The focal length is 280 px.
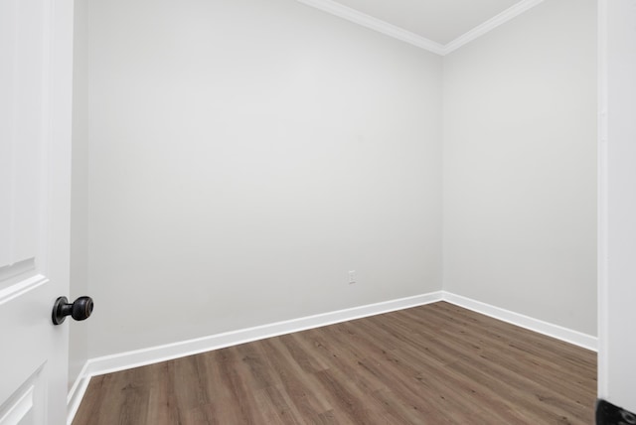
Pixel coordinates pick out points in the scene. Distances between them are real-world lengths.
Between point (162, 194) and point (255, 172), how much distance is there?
0.72 meters

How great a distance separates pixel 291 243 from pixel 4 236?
2091 mm

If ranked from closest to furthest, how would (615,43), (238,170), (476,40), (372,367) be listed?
(615,43)
(372,367)
(238,170)
(476,40)

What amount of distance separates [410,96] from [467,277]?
2141 mm

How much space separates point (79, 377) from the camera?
1.68 m

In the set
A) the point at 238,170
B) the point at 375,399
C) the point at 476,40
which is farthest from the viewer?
the point at 476,40

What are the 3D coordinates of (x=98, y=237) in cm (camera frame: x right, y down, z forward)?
(-147, 17, 188)

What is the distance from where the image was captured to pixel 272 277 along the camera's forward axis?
2449 mm

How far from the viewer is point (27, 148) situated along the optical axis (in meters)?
0.54

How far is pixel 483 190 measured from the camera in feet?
9.77

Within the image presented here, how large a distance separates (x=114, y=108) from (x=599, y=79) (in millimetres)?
2448

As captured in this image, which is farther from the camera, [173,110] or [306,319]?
[306,319]

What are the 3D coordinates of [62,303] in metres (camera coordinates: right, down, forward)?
(-0.60, 0.21, 0.65)

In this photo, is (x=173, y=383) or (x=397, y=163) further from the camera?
(x=397, y=163)

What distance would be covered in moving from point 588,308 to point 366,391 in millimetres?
1978

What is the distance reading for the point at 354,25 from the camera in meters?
2.82

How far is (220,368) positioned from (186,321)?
0.45 m

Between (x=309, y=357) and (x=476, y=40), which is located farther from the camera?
(x=476, y=40)

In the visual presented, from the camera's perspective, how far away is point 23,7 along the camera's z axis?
524mm

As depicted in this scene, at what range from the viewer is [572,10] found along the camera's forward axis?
233 cm

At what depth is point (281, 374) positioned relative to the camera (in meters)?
1.86

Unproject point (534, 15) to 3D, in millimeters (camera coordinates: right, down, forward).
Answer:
(1974, -1802, 2562)

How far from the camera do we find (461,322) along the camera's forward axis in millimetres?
2730
